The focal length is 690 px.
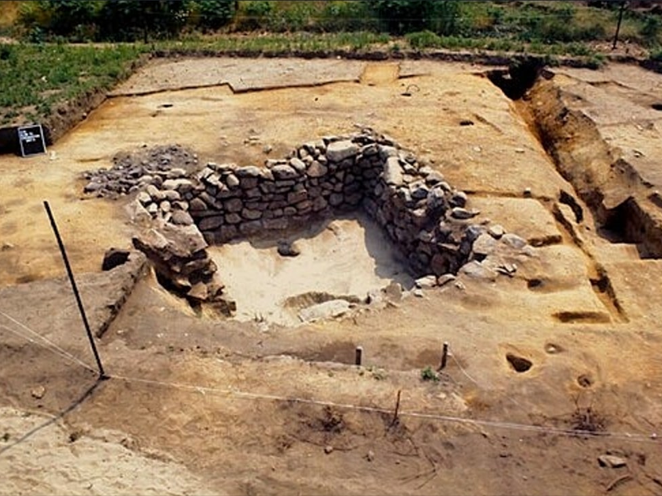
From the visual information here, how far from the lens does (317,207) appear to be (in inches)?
473

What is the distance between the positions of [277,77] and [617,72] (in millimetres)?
7707

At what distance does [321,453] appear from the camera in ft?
20.1

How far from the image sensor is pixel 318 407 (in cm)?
651

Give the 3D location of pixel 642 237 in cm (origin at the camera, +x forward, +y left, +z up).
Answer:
(1036, -472, 17)

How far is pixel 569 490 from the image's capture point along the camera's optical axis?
19.1 ft

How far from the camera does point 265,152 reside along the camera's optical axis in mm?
11804

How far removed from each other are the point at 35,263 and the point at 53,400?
9.02ft

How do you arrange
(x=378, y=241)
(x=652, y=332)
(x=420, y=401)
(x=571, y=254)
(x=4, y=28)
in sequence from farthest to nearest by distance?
(x=4, y=28), (x=378, y=241), (x=571, y=254), (x=652, y=332), (x=420, y=401)

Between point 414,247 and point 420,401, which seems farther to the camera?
point 414,247

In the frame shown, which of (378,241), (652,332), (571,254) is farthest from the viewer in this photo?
(378,241)

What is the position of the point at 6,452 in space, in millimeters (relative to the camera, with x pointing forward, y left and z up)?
(6045, 2854, -1803)

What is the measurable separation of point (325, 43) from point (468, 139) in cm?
604

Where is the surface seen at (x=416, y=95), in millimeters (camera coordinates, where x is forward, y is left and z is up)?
(14122, -1763, 3146)

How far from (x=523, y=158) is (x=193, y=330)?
263 inches

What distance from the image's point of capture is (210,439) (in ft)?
20.4

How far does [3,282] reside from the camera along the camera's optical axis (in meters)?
8.46

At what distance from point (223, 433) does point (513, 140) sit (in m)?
8.24

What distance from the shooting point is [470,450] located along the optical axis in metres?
6.15

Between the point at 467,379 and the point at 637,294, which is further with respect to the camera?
the point at 637,294

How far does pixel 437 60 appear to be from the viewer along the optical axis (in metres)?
16.0

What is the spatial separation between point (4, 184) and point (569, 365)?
8.73m

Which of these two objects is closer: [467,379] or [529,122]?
[467,379]
